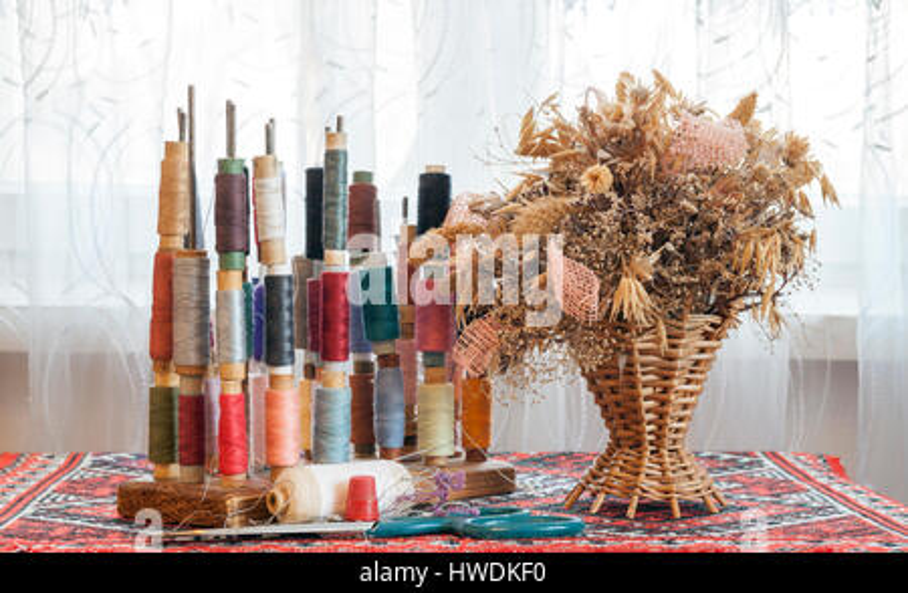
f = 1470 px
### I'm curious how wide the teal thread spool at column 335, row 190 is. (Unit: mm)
I'd put it at 12 mm.

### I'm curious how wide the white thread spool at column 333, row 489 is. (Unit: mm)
I'd put it at 27 mm.

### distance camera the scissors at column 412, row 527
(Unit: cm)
The camera is 76.3 cm from the scissors at column 412, row 527.

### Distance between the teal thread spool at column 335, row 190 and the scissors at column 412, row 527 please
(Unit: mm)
192 mm or so.

